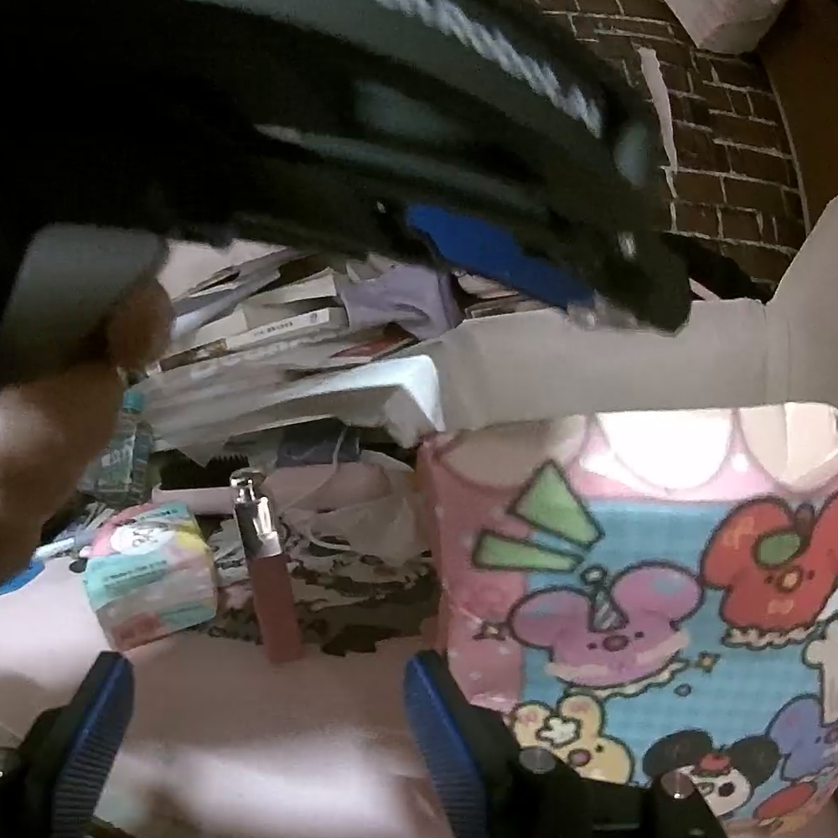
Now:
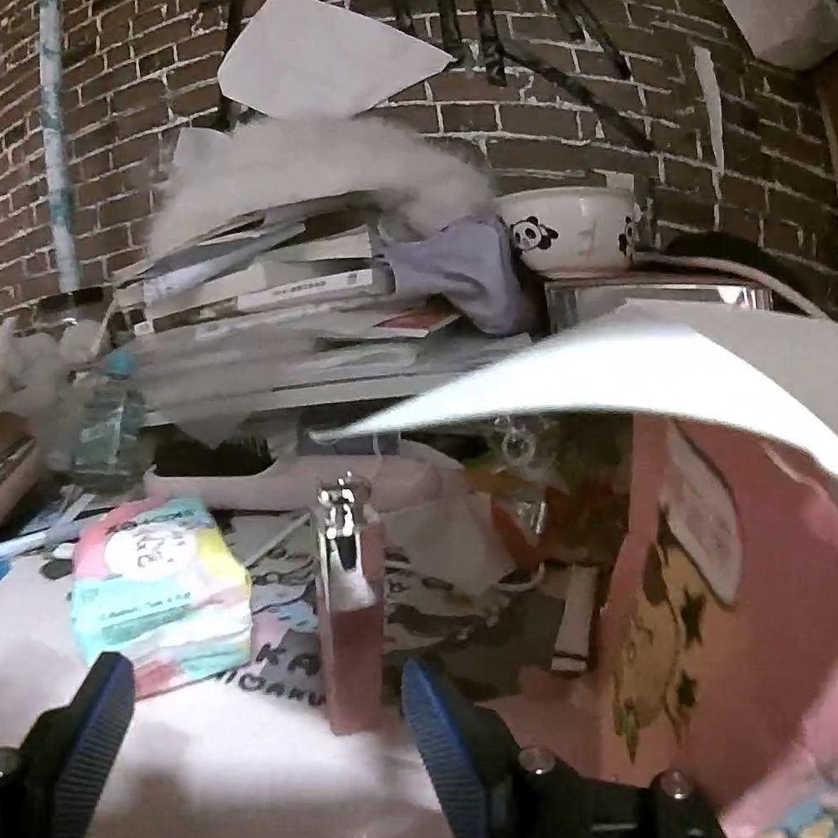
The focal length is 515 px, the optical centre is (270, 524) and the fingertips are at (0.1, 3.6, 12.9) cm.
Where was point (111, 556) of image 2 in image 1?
[115, 541]
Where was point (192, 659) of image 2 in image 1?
[171, 614]
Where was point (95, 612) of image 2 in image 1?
[100, 576]
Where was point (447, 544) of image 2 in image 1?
[384, 530]
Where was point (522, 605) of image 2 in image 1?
[434, 573]
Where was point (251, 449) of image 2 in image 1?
[234, 465]
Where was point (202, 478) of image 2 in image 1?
[193, 490]
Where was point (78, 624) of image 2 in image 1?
[88, 585]
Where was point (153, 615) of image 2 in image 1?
[140, 576]
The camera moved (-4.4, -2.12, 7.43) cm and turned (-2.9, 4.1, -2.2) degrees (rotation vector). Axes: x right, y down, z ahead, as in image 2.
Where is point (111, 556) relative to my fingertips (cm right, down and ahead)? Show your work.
In image 1: (115, 541)
Lens distortion: small
Without the rotation = (115, 541) rotated by (2.9, -4.1, 2.2) degrees = (74, 508)
Shift in y = 508 - 556 = -48 px
Pixels from centre = 508 - 524 = -16 px
Depth = (focal length * move down - pixels from centre * move ahead) / shift = (515 * (-2.12) - (-16) * 7.43) / (-48) = (-1091.8 - (-118.88)) / (-48) = -972.92 / (-48) = 20.3 cm
Right of the camera: about -6.4 cm
Down from the camera: about 1.3 cm
Offset = (right, down, depth) - fingertips = (-6.4, 1.3, 20.3) - (0.1, 3.6, 12.9) = (-6.5, -2.3, 7.4) cm
Between the fingers? no
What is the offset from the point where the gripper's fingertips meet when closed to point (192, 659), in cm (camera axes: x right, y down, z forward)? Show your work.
In image 1: (171, 614)
Lens distortion: small
Without the rotation = (171, 614) rotated by (2.9, -4.1, 2.2) degrees = (130, 584)
Shift in y = 584 - 659 = -75 px
Pixels from centre = 584 - 524 = 60 px
Depth = (focal length * move down - pixels from centre * move ahead) / shift = (515 * (-2.12) - 60 * 7.43) / (-75) = (-1091.8 - 445.8) / (-75) = -1537.6 / (-75) = 20.5 cm
Right of the camera: about -3.2 cm
Down from the camera: about 5.6 cm
Offset = (right, down, depth) - fingertips = (-3.2, 5.6, 20.5) - (0.1, 3.6, 12.9) = (-3.3, 2.0, 7.6) cm
Between the fingers? no
